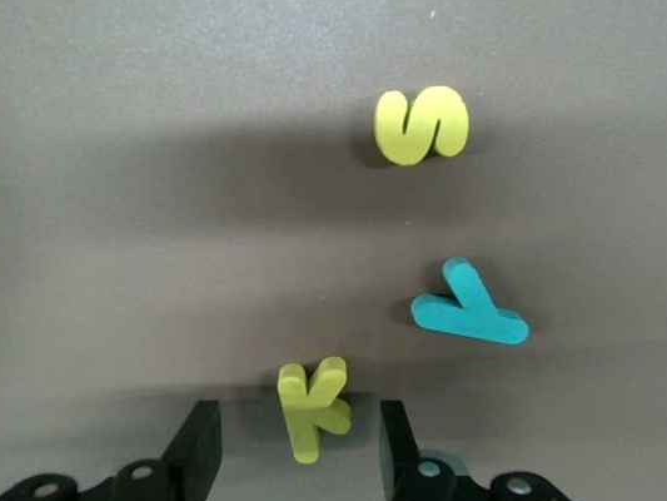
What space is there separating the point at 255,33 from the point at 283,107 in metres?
0.02

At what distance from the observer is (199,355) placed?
155 millimetres

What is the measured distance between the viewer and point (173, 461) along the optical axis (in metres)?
0.12

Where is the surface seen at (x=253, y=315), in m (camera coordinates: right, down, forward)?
(-0.025, 0.020, 0.151)

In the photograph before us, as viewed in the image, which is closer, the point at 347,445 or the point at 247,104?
the point at 247,104

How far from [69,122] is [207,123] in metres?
0.04

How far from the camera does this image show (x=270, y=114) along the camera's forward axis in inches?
5.26

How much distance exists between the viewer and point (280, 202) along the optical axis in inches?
5.55

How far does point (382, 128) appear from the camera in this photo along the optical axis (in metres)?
0.13

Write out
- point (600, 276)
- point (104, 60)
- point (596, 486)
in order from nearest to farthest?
1. point (104, 60)
2. point (600, 276)
3. point (596, 486)

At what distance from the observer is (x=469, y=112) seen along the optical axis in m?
0.13

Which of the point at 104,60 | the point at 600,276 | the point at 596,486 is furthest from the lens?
the point at 596,486

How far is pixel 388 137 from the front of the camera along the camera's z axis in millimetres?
132

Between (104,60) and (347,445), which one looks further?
(347,445)

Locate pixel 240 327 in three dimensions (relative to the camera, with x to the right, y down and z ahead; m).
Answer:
(-0.029, 0.024, 0.152)

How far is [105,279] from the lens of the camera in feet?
0.48

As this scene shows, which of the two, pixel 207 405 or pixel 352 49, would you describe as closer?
pixel 352 49

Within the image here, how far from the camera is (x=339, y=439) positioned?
0.17 metres

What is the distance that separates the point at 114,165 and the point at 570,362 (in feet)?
0.50

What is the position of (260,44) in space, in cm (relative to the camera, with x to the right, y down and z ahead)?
(-1.9, -5.5, 12.8)

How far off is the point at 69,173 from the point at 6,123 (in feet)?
0.07

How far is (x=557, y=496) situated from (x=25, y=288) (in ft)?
0.51

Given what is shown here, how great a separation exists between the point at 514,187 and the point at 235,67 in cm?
8.6
